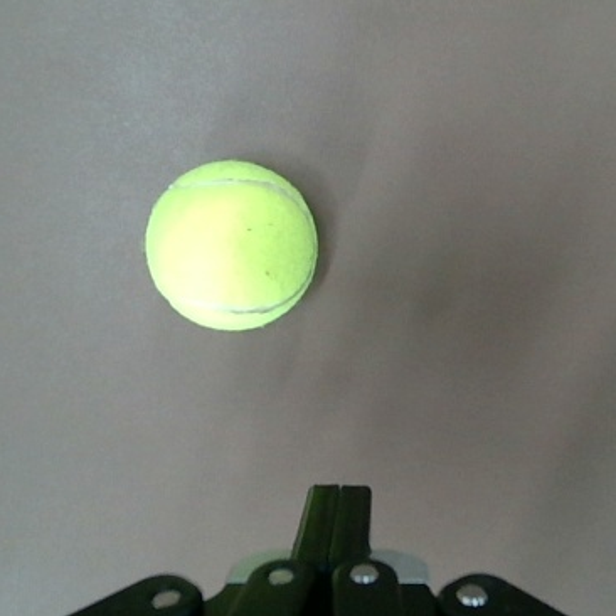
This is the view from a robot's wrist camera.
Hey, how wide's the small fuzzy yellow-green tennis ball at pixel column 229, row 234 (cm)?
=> 6.6 cm
